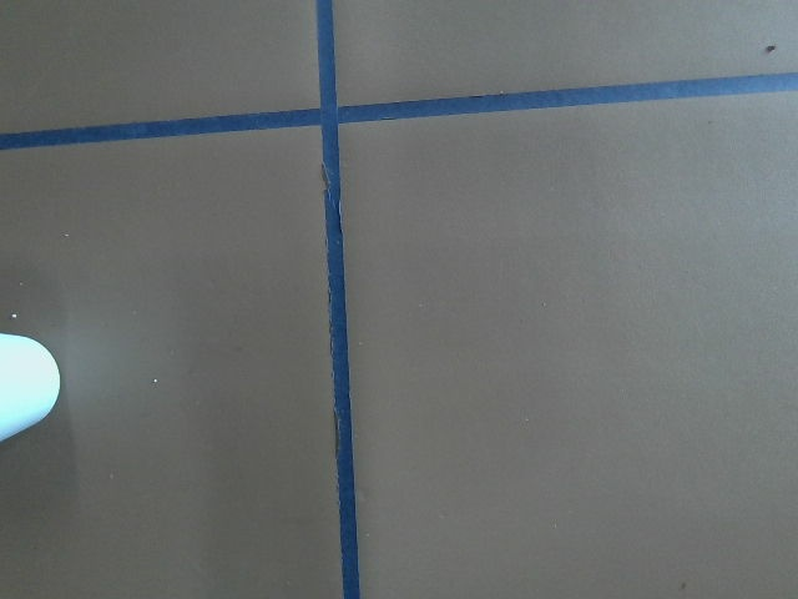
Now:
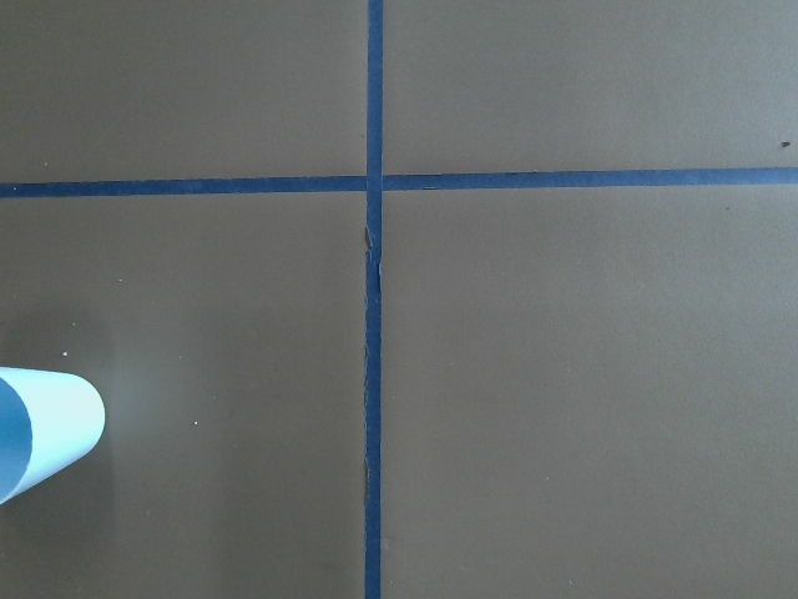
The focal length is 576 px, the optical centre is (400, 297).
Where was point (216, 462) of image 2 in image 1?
[178, 420]
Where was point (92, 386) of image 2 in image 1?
[44, 347]
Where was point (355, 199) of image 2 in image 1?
[310, 134]
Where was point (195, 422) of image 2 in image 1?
[154, 380]
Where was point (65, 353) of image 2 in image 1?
[14, 315]
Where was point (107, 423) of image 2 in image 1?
[63, 385]
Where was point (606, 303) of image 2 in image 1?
[582, 231]
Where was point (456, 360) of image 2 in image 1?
[425, 300]
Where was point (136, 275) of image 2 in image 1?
[83, 228]
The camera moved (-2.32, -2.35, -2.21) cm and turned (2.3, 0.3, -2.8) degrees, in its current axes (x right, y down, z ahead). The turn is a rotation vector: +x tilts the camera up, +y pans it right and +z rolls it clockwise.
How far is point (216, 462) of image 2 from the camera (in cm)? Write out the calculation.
Same point in image 1: (178, 420)
Lens distortion: small
Corrected for the turn = (178, 420) rotated by (-2.3, -0.3, 2.8) degrees = (166, 433)
Disparity in x = 166 - 216 = -50 px
Pixels from centre = 166 - 400 = -234 px
Depth = (focal length · move right - pixels from centre · move ahead) / disparity = (576 · (-2.32) - (-234) · (-2.21)) / (-50) = (-1336.32 - 517.14) / (-50) = -1853.46 / (-50) = 37.1 cm
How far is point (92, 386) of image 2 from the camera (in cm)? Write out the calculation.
Same point in image 1: (44, 347)
Lens distortion: small
Corrected for the turn = (44, 347) rotated by (-2.3, -0.3, 2.8) degrees = (36, 353)
Disparity in x = 36 - 92 = -56 px
Pixels from centre = 36 - 400 = -364 px
Depth = (focal length · move right - pixels from centre · move ahead) / disparity = (576 · (-2.32) - (-364) · (-2.21)) / (-56) = (-1336.32 - 804.44) / (-56) = -2140.76 / (-56) = 38.2 cm
